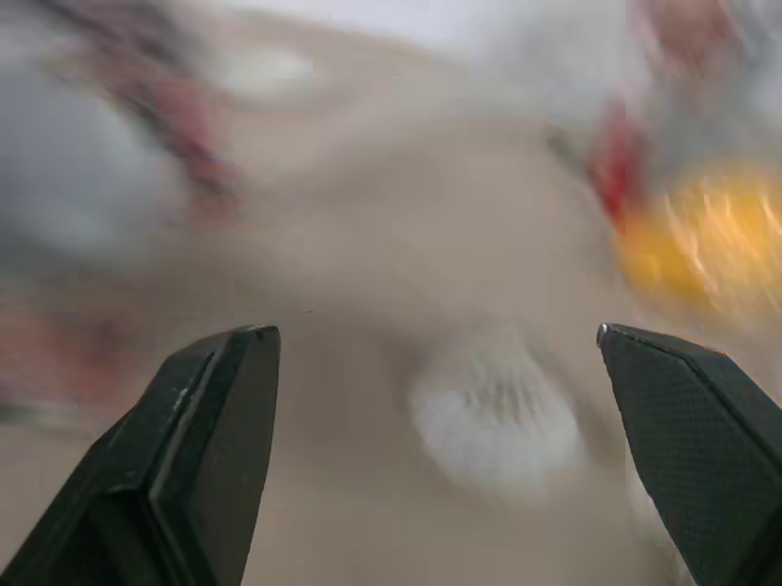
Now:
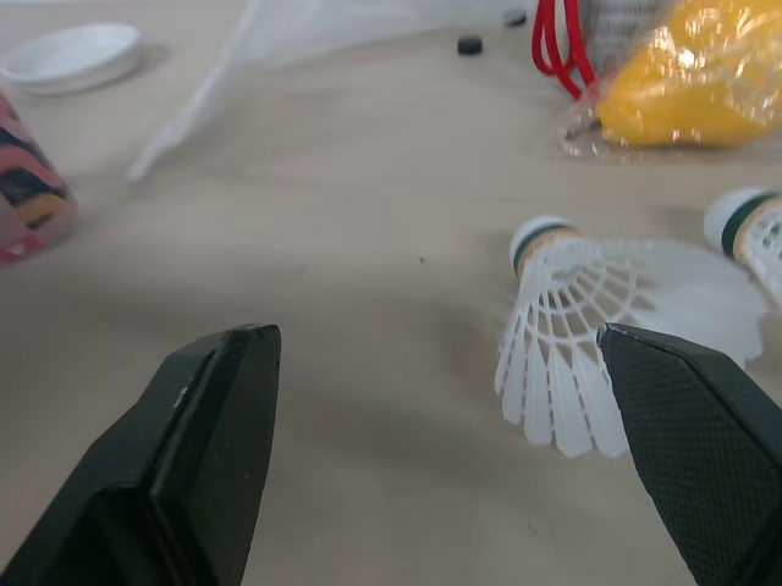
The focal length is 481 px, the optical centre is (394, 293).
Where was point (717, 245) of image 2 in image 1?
hidden
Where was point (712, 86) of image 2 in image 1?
[721, 297]
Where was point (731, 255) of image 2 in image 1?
hidden
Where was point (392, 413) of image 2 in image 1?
[390, 428]
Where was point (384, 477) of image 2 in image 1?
[367, 460]
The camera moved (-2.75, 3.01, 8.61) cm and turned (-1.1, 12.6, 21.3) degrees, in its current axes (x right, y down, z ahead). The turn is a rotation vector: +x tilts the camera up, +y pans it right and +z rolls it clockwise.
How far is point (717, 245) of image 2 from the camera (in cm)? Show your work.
Match in image 1: hidden, so can't triangulate
Depth ≈ 16.2 cm
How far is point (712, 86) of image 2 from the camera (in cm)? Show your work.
Match in image 1: (721, 297)
Lens distortion: small
Corrected for the turn = (721, 297) rotated by (1.1, -12.6, -21.3) degrees = (568, 200)
Parallax in x = 568 - 712 = -144 px
Pixels from centre = 568 - 394 = 174 px
Depth = (focal length · move right - pixels from centre · move ahead) / parallax = (481 · (-2.75) - 174 · 8.61) / (-144) = (-1322.75 - 1498.14) / (-144) = -2820.89 / (-144) = 19.6 cm
